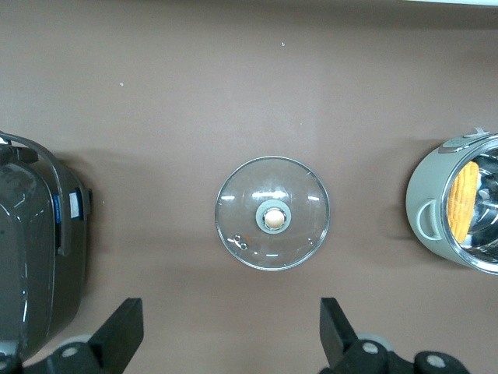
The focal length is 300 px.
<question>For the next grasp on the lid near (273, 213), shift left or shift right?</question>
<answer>Right.</answer>
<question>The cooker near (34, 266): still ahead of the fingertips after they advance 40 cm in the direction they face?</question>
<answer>No.</answer>
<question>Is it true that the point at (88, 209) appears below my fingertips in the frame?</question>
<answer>No.</answer>
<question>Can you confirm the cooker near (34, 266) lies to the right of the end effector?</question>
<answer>No.</answer>
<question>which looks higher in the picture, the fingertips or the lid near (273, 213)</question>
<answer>The lid near (273, 213).</answer>
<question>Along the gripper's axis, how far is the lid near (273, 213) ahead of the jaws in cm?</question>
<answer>About 43.6 cm.</answer>
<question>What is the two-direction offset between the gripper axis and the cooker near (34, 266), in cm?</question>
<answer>Left: 32.0 cm / down: 7.8 cm.</answer>
